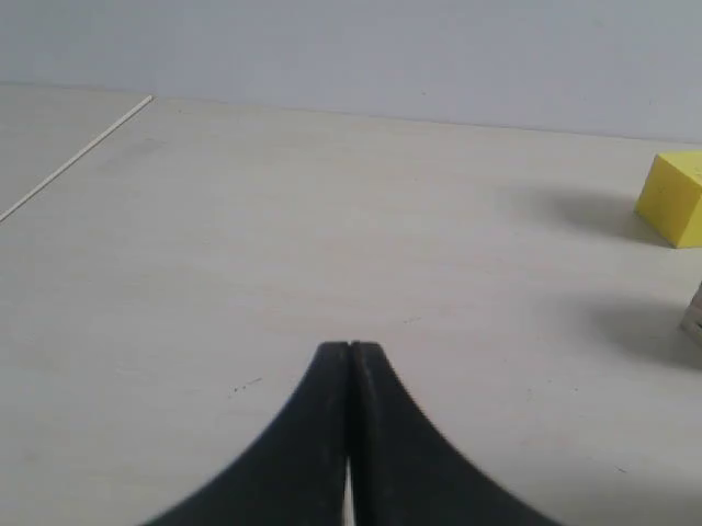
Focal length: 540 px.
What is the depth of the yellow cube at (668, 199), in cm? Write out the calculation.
Real span: about 7.7 cm
Endpoints: (668, 151), (668, 241)
Span in pixels = 241 - 151 = 90 px
Distance from the camera = focal length * real span / span in pixels = 540 * 7.7 / 90 = 46.2 cm
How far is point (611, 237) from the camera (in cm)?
47.0
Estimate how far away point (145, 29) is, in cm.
66.0
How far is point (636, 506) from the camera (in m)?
0.275
